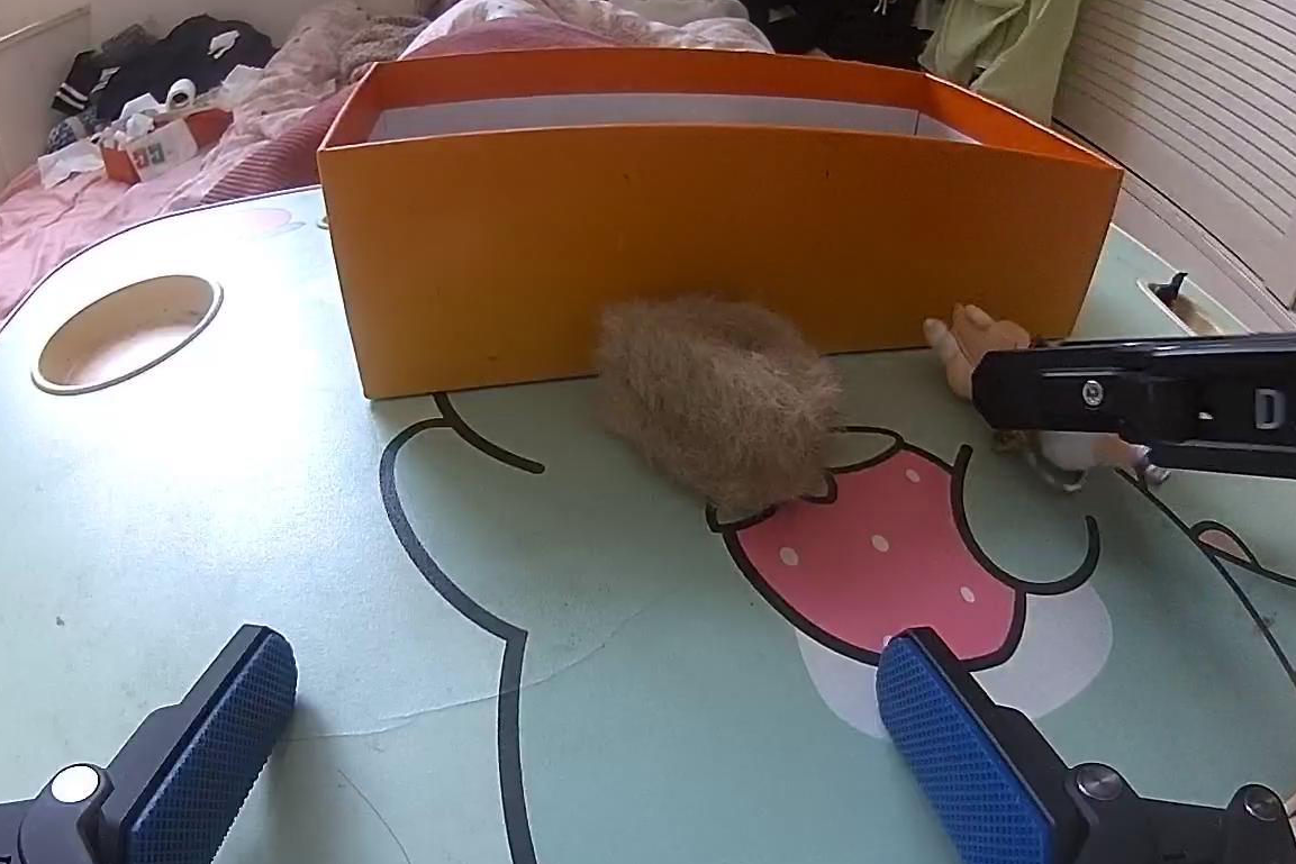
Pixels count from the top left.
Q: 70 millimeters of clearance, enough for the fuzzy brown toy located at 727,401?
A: yep
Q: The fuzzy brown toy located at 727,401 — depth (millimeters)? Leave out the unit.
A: 132
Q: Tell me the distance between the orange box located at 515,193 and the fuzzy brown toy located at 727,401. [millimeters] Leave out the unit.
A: 64
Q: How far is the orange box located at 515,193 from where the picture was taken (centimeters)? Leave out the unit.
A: 14.3
